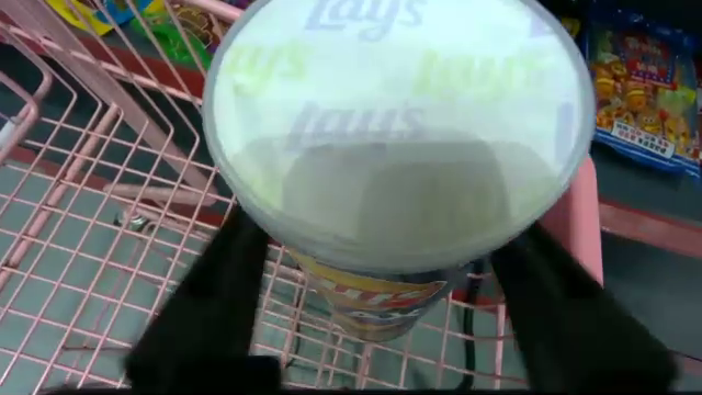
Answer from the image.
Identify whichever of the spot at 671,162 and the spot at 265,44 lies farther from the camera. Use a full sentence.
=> Of the spot at 671,162 and the spot at 265,44, the one sitting further away is the spot at 671,162.
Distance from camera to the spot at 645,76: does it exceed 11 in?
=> yes
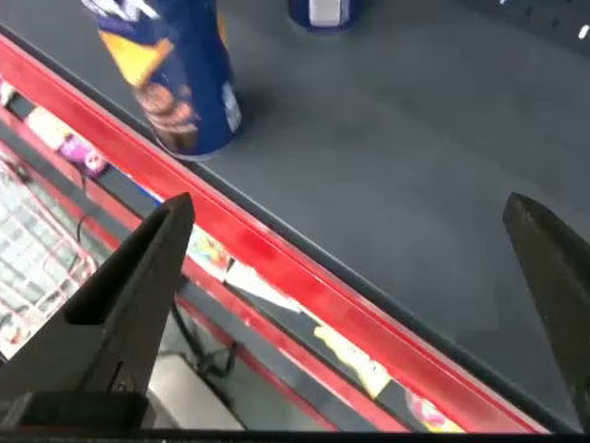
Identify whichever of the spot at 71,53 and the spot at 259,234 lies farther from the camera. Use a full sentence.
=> Of the spot at 71,53 and the spot at 259,234, the one sitting further away is the spot at 71,53.
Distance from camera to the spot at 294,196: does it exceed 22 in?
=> no
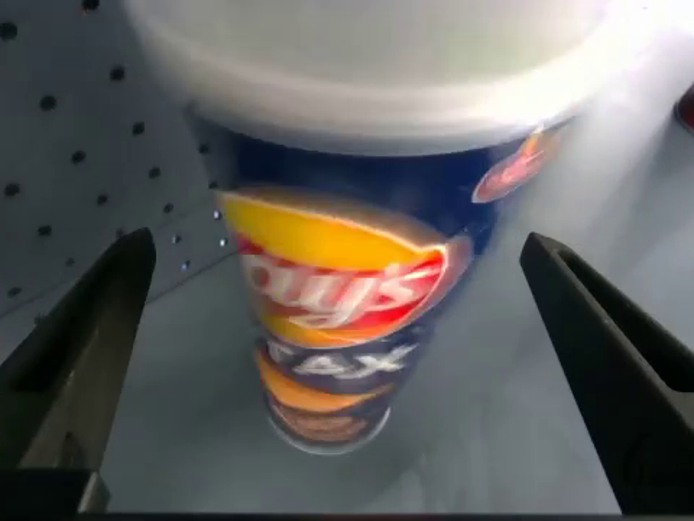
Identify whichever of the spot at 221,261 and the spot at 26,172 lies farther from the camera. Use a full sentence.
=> Of the spot at 221,261 and the spot at 26,172, the one sitting further away is the spot at 221,261.
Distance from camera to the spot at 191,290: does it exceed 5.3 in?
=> yes
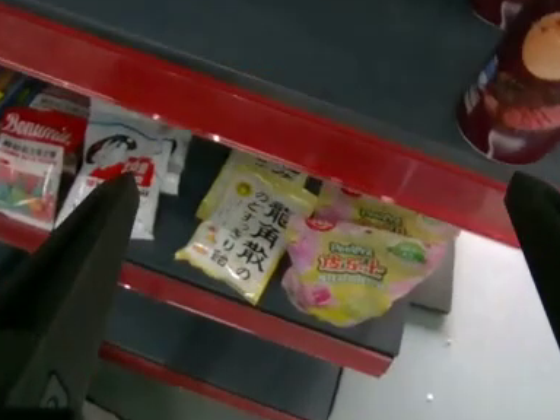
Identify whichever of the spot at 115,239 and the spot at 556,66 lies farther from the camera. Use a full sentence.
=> Of the spot at 115,239 and the spot at 556,66, the one sitting further away is the spot at 556,66.
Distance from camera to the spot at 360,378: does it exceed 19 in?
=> yes
